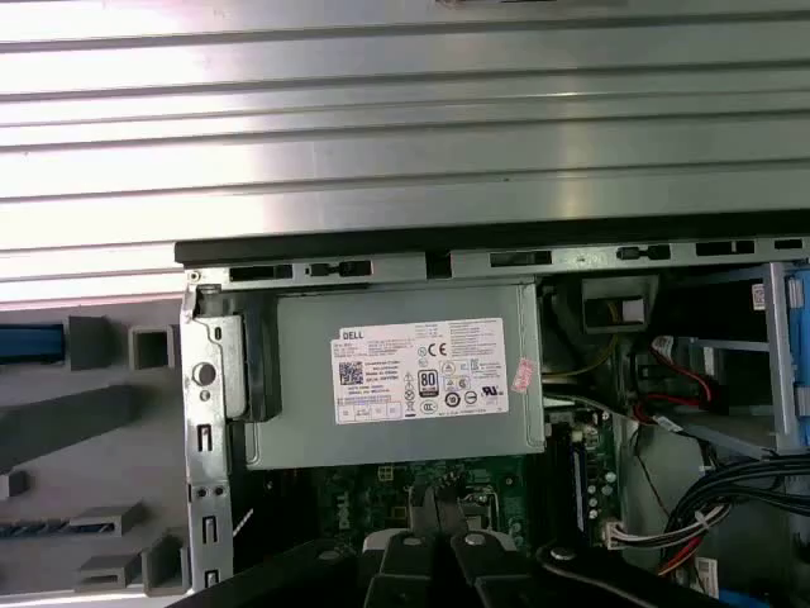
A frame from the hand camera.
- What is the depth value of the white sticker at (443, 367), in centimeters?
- The camera is separated from the white sticker at (443, 367) by 22.4 centimeters.
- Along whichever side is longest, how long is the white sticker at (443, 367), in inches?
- The estimated length of the white sticker at (443, 367) is 3.0 inches.
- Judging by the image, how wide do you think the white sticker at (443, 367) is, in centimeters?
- To fit around the white sticker at (443, 367), the fingers should spread 4.2 centimeters.
